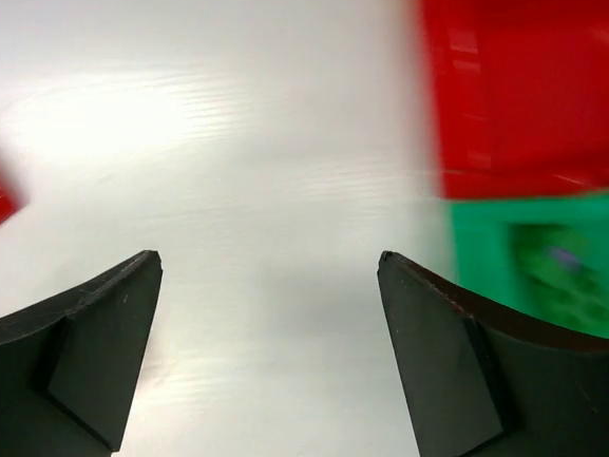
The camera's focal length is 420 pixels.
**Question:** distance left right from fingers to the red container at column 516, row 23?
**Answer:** right: 146 millimeters

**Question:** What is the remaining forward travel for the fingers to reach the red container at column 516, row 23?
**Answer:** 158 millimeters

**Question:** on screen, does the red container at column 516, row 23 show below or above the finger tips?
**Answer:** above

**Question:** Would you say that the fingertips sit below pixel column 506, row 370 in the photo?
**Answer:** no

